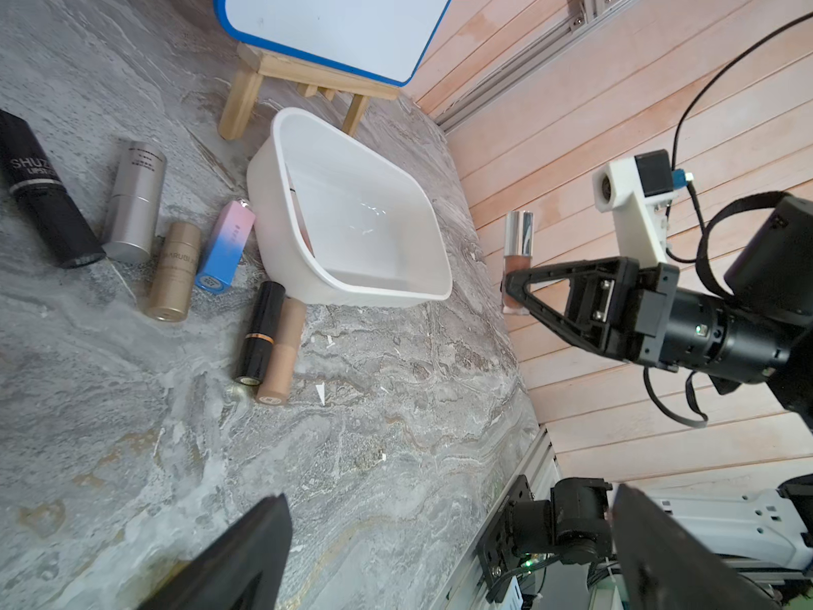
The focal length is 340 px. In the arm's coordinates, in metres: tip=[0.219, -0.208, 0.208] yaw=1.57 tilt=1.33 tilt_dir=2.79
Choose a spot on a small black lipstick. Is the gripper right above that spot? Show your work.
Small black lipstick: pixel (257, 345)
Spot straight below the gripper: (154, 552)
Gap right in the picture ≈ 0.003 m
Gap up in the picture ≈ 0.117 m
Picture right, in the arm's axes = (cos(yaw), sin(yaw)) = (cos(1.57), sin(1.57)) = (0.001, 1.000)
Picture up, in the arm's axes = (-sin(yaw), cos(yaw)) = (-1.000, 0.001)
Move = gap right × picture right + gap up × picture up = 0.003 × (0.001, 1.000) + 0.117 × (-1.000, 0.001) = (-0.117, 0.003) m
New position = tip + move = (0.219, -0.208) + (-0.117, 0.003) = (0.102, -0.205) m
Distance to move = √((-0.117)² + 0.003²) = 0.117 m
Lined up (within 0.02 m)? 0.117 ≥ 0.02, so no
